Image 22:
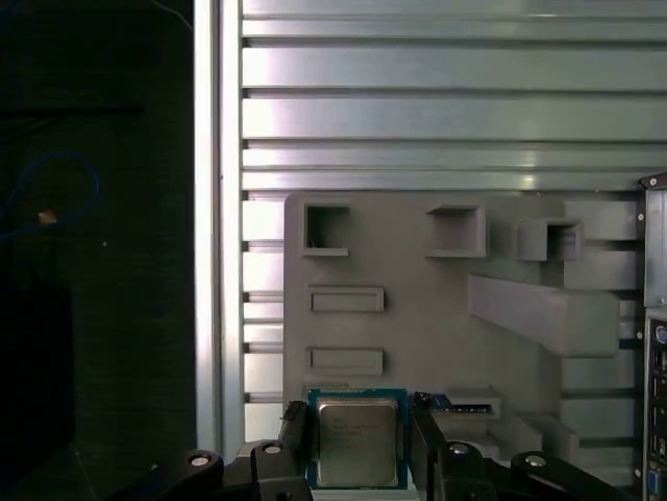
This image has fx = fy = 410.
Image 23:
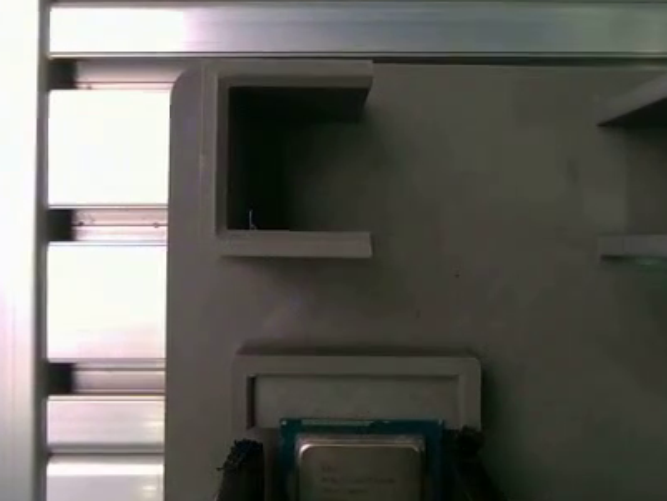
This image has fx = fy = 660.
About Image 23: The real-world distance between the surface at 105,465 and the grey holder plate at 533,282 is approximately 4.7 in.
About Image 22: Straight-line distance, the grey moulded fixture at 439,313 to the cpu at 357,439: 7.4 in.
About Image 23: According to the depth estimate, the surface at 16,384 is 6.8 in from the camera.
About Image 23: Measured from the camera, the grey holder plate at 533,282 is 6.6 in away.
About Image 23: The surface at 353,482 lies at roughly 6.0 in from the camera.
